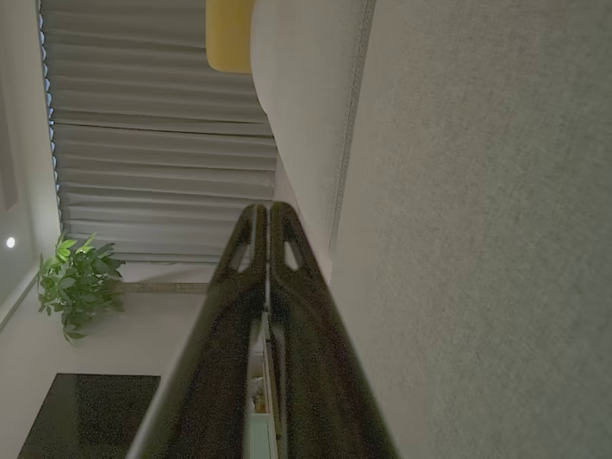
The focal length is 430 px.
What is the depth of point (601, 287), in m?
0.135
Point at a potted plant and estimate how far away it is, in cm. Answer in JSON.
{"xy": [77, 274], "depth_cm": 340.4}
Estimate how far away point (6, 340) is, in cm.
325.7
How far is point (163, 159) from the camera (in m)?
3.950
